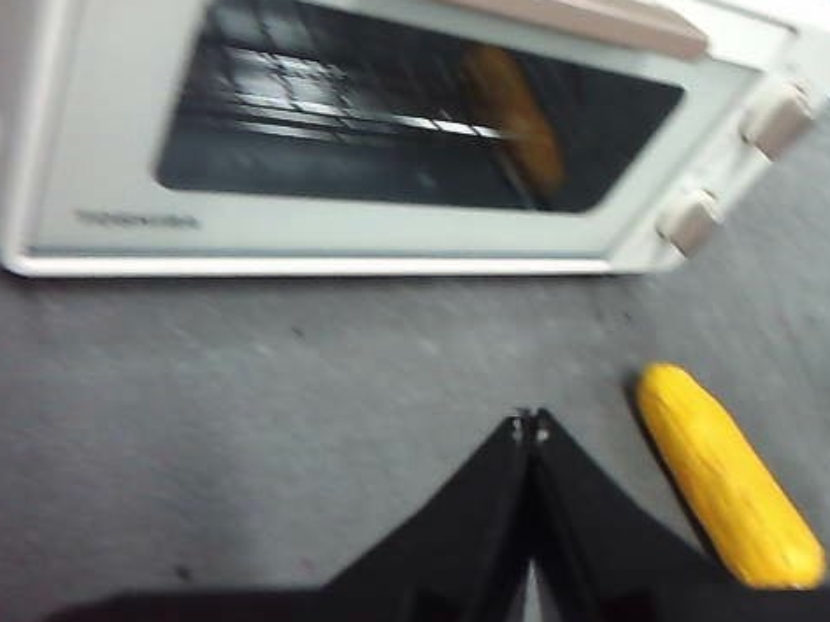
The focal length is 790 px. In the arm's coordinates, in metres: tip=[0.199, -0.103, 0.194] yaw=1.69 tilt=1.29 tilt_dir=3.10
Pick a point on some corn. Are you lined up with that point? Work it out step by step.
Corn: at (727, 471)
Where the gripper would land if lowered straight down: below the image
Offset right in the image ≈ 0.179 m
Offset up in the image ≈ 0.156 m
Image right, in the arm's axes = (cos(yaw), sin(yaw)) = (cos(1.69), sin(1.69)) = (-0.119, 0.993)
Image up, in the arm's axes = (-sin(yaw), cos(yaw)) = (-0.993, -0.119)
Move = offset right · image right + offset up · image up = 0.179 · (-0.119, 0.993) + 0.156 · (-0.993, -0.119) = (-0.176, 0.159) m
New position = tip + move = (0.199, -0.103) + (-0.176, 0.159) = (0.023, 0.056) m
Length of the move = √((-0.176)² + 0.159²) = 0.237 m
Lined up (within 0.02 m)? 0.237 ≥ 0.02, so no
